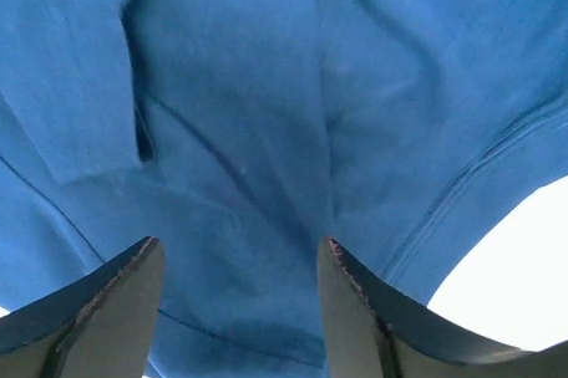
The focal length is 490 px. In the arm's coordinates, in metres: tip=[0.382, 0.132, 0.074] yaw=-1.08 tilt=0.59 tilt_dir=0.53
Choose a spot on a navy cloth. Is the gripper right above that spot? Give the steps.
Navy cloth: pixel (241, 75)
Going straight down, the gripper lands at: (247, 199)
Gap right in the picture ≈ -0.002 m
Gap up in the picture ≈ 0.049 m
Picture right, in the arm's axes = (cos(yaw), sin(yaw)) = (cos(-1.08), sin(-1.08)) = (0.471, -0.882)
Picture up, in the arm's axes = (-sin(yaw), cos(yaw)) = (0.882, 0.471)
Move = gap right × picture right + gap up × picture up = -0.002 × (0.471, -0.882) + 0.049 × (0.882, 0.471) = (0.042, 0.025) m
Goal = tip + move = (0.382, 0.132) + (0.042, 0.025) = (0.424, 0.157) m
Distance to move = √(0.042² + 0.025²) = 0.049 m
Lined up (within 0.02 m)? 0.049 ≥ 0.02, so no
